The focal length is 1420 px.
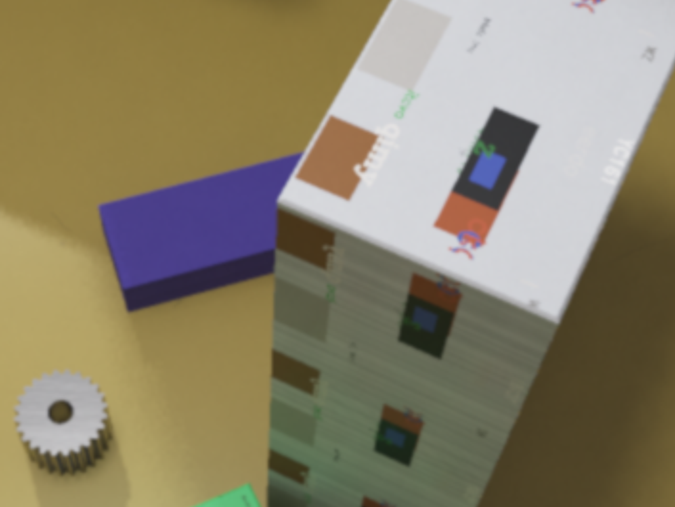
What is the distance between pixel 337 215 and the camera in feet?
0.947

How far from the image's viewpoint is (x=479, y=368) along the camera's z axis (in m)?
0.311

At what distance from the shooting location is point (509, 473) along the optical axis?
0.484 m

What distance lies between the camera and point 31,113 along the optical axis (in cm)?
54.3

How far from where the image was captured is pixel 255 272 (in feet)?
1.676

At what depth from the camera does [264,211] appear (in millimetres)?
507

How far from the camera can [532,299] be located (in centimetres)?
28.2
